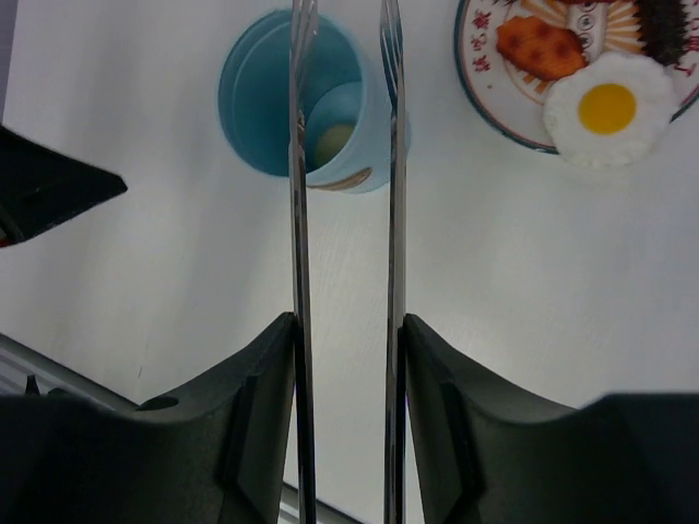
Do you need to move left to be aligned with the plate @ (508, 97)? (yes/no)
no
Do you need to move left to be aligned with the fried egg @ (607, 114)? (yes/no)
no
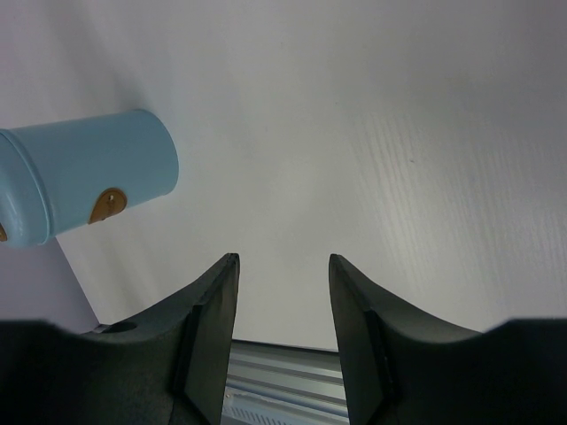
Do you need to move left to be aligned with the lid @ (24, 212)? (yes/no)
yes
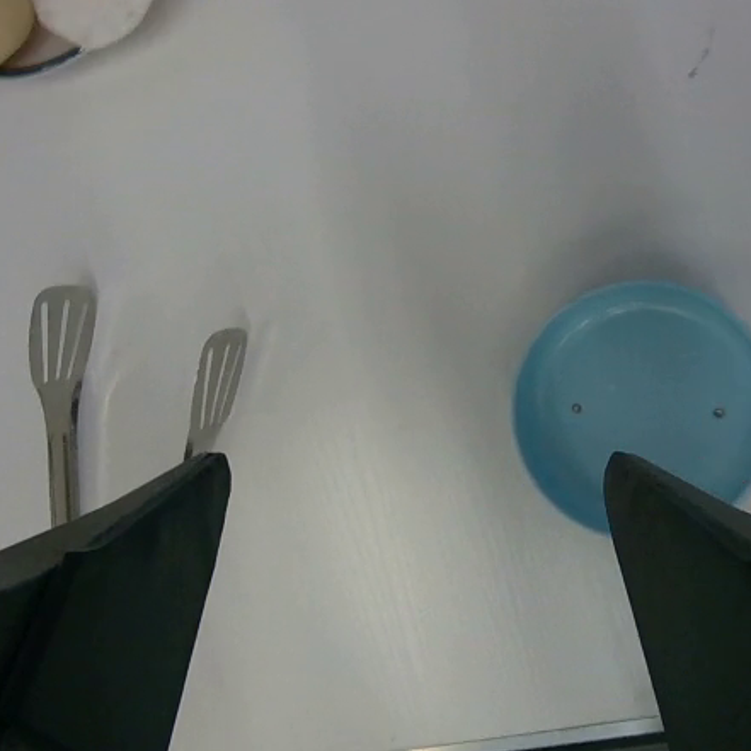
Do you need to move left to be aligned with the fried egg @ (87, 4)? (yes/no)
yes
